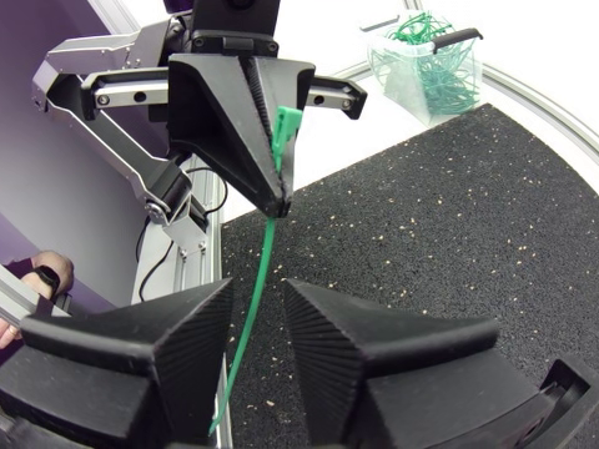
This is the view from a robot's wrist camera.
Input: Out of the surface at (336, 197) and the surface at (231, 200), which one is the farther away? Answer in a sentence.
Output: When the surface at (336, 197) and the surface at (231, 200) are compared by camera distance, the farther is the surface at (231, 200).
Input: Which is farther out, the surface at (109, 195) or the surface at (343, 280)? Answer in a sentence.
Output: When the surface at (109, 195) and the surface at (343, 280) are compared by camera distance, the farther is the surface at (109, 195).
Input: Is the surface at (431, 30) or the surface at (466, 41) the nearer one? Answer in a sentence.
Output: Out of the surface at (431, 30) and the surface at (466, 41), closest to the camera is the surface at (466, 41).
Input: distance from the surface at (466, 41) to the surface at (263, 423), in mm? Answer in a sentence.
Output: The surface at (263, 423) lies at a distance from the surface at (466, 41) of about 623 mm.
Input: Can you tell how far the surface at (263, 423) is from the camera, in mm? Answer in a sentence.
Output: The depth of the surface at (263, 423) is 261 mm.
Input: What's the as-the-crow-flies distance from the surface at (336, 197) to the surface at (109, 195), in mm? Answer in a sentence.
Output: Going straight from the surface at (336, 197) to the surface at (109, 195) covers 1871 mm.
Input: So how far is the surface at (231, 200) from the surface at (431, 30), in mm? Answer in a sentence.
Output: The distance of the surface at (231, 200) from the surface at (431, 30) is about 557 mm.
